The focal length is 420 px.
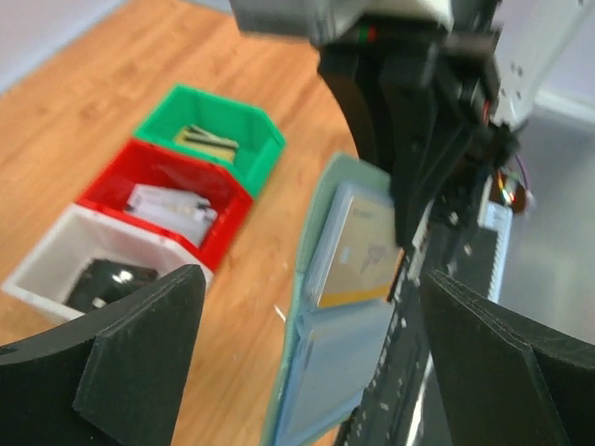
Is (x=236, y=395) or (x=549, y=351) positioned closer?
(x=549, y=351)

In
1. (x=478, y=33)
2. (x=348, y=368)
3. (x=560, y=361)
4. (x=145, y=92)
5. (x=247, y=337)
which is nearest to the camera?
(x=560, y=361)

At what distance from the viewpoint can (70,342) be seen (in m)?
0.080

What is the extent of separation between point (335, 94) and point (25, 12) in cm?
76.5

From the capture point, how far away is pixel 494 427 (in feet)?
0.277

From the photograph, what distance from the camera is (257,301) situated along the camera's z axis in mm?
525

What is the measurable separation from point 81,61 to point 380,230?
0.755 metres

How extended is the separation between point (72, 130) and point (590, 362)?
2.448ft

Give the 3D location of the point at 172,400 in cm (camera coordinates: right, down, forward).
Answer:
(-3.6, 5.2, 12.2)

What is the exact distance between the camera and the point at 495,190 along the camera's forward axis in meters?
0.650

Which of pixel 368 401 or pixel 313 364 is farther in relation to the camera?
pixel 368 401

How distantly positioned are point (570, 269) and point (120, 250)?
61.0 cm

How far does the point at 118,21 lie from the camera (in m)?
0.840

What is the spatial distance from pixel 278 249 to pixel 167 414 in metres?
0.451

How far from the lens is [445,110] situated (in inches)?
8.00

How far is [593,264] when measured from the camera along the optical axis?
1.905 feet

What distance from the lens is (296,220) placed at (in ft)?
1.958

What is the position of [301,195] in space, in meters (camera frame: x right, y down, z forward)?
(0.006, -0.040, 0.621)

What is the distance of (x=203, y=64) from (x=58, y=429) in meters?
0.795

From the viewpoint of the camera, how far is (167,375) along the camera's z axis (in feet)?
0.387

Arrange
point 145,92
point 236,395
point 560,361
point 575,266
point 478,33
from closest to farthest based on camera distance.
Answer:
point 560,361
point 478,33
point 236,395
point 575,266
point 145,92

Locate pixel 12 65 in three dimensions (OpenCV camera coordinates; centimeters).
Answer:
(-48.9, -27.1, 72.3)

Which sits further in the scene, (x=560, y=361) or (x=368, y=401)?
(x=368, y=401)
